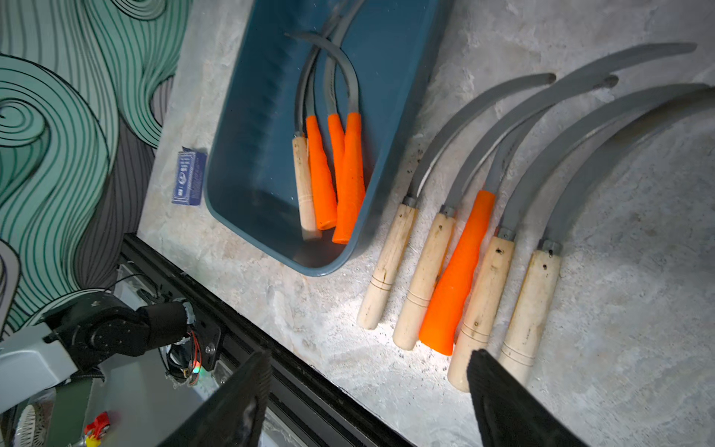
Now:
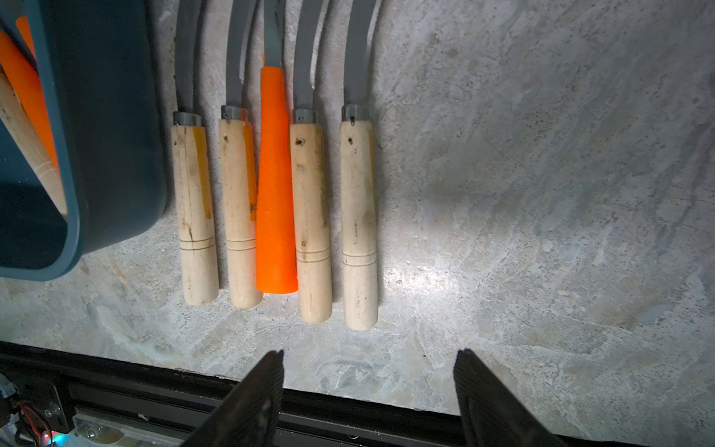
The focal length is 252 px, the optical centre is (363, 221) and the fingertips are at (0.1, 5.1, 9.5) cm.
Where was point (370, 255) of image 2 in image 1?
[532, 358]
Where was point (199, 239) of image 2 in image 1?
[387, 283]
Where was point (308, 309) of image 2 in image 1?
[460, 376]
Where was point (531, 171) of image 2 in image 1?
out of view
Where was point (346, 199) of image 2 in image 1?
[526, 306]
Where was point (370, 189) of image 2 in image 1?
[548, 306]
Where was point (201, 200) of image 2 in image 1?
[399, 257]
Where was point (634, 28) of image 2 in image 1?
out of view
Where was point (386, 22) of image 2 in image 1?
[595, 192]
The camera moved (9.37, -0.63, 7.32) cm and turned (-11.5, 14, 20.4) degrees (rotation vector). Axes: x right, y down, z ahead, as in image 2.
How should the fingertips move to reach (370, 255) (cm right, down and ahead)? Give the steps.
Match in image 1: (532, 358)
Lens distortion: small
With the camera's turn undone = (532, 358) rotated by (11.5, -14, -20.4) degrees = (469, 242)
Shift in x = 469 - 370 = 99 px
Pixels from centre = 469 - 363 = 106 px
Depth = (focal length · move right - pixels from centre · move ahead) / shift = (252 · 9.37 - 106 · 7.32) / 99 = (2361.24 - 775.92) / 99 = 1585.32 / 99 = 16.0 cm
Right of the camera ≈ 0.4 cm
Down from the camera ≈ 2.0 cm
Offset = (right, down, depth) - fingertips = (0.4, 2.0, 16.0) - (0.1, 5.1, 9.5) = (0.3, -3.1, 6.5) cm
Between the fingers? no
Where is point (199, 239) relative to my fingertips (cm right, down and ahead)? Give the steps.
Match in image 1: (387, 283)
Lens distortion: small
With the camera's turn undone = (387, 283) rotated by (11.5, -14, -20.4) degrees = (337, 231)
Shift in x = 337 - 199 = 138 px
Pixels from centre = 337 - 363 = -26 px
Depth = (focal length · move right - pixels from centre · move ahead) / shift = (252 · 9.37 - (-26) · 7.32) / 138 = (2361.24 - (-190.32)) / 138 = 2551.56 / 138 = 18.5 cm
Right of the camera = (x - centre x) · depth / focal length = (199 - 363) · 18.5 / 252 = -12.0 cm
Down from the camera = (y - centre y) · depth / focal length = (239 - 221) · 18.5 / 252 = 1.3 cm
Offset = (right, down, depth) - fingertips = (-12.0, 1.3, 18.5) - (0.1, 5.1, 9.5) = (-12.1, -3.8, 9.0) cm
Between the fingers? no
